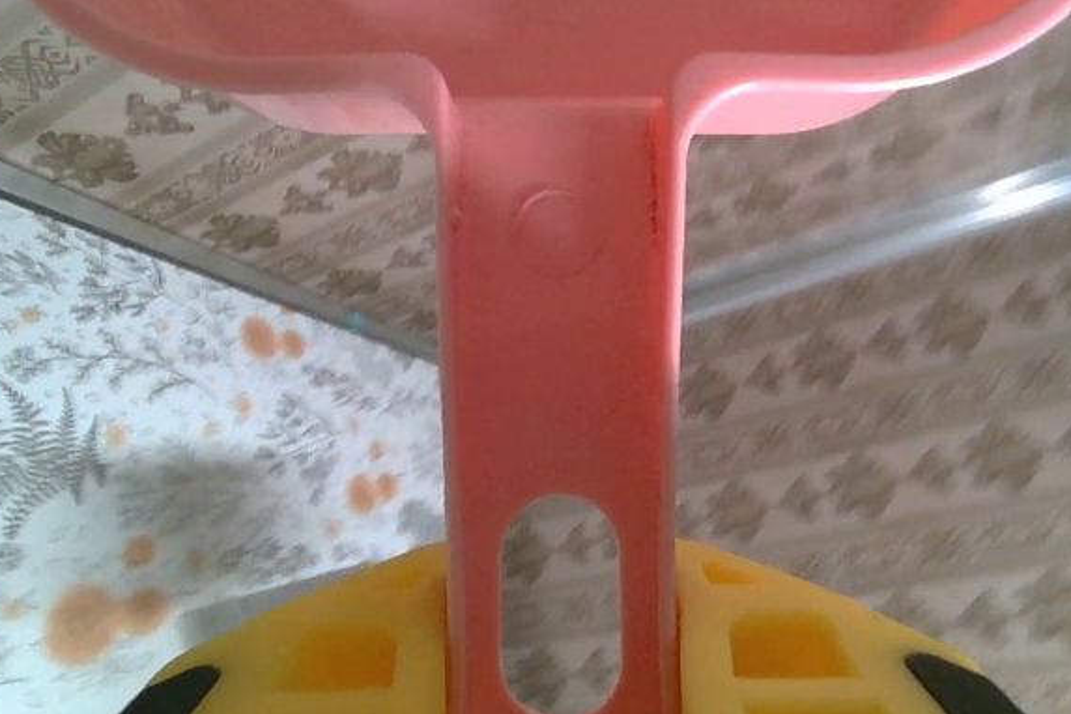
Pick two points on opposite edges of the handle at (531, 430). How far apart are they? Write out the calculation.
Real size ≈ 2.3 cm
Opposite edges: (445, 430), (671, 430)
Size in the image = 671 − 445 = 226 px
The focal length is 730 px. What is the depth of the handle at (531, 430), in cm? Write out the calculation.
Distance from the camera = focal length × real size ÷ size in the image = 730 × 2.3 ÷ 226 = 7.4 cm
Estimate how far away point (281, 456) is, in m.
0.630
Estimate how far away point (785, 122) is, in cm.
8.9
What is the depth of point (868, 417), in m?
0.775
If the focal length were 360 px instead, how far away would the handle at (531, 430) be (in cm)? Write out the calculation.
Distance from the camera = focal length × real size ÷ size in the image = 360 × 2.3 ÷ 226 = 3.7 cm
